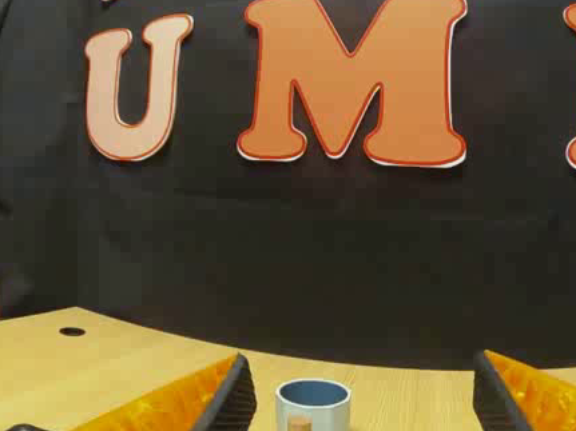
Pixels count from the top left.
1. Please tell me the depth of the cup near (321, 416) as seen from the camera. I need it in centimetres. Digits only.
38.5
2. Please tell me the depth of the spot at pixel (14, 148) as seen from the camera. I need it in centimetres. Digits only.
90.5
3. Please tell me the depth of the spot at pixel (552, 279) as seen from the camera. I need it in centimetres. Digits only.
59.3
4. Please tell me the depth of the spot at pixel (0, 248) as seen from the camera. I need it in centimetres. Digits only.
89.6
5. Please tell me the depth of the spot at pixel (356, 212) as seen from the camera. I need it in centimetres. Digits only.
70.2
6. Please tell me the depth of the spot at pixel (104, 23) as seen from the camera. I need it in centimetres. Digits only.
90.1
